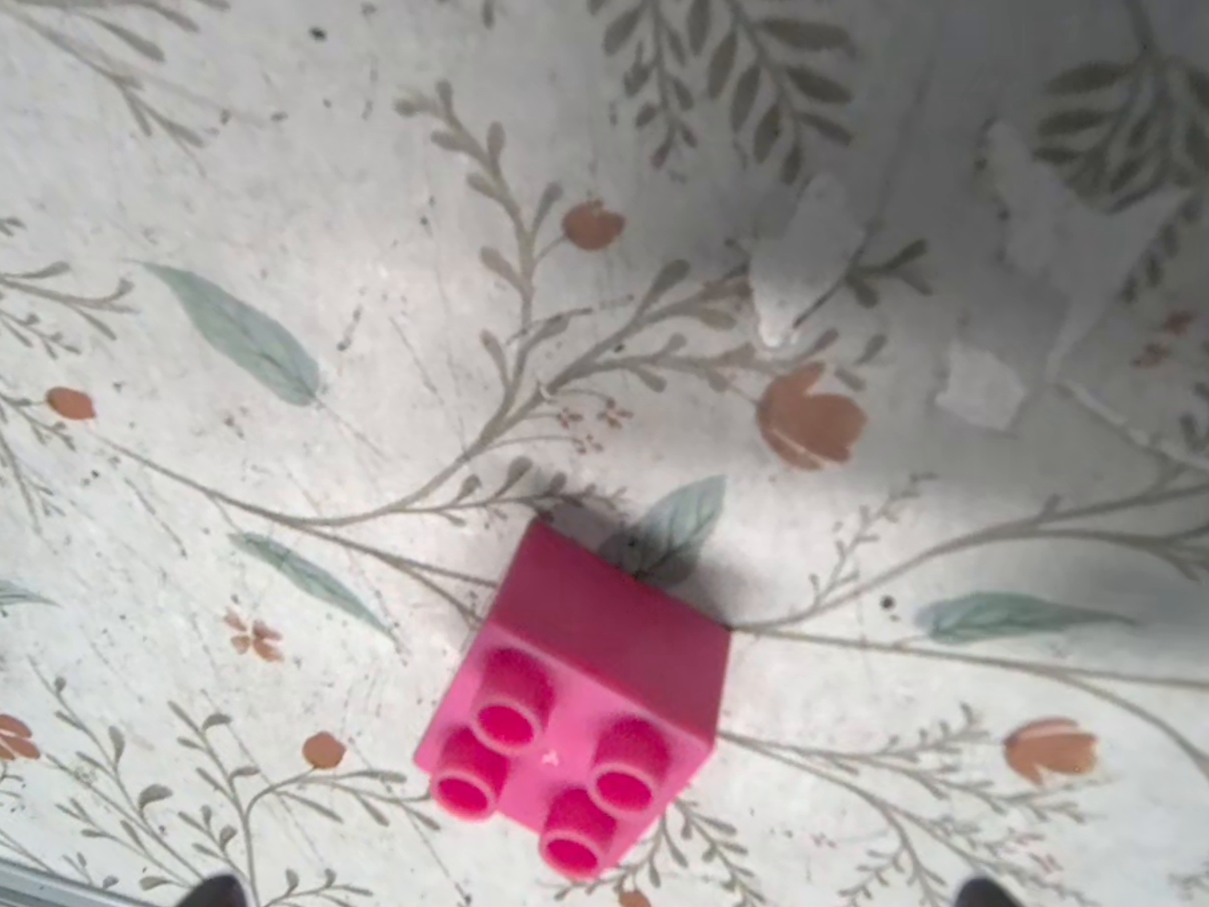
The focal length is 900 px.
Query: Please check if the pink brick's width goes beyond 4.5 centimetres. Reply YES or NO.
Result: NO
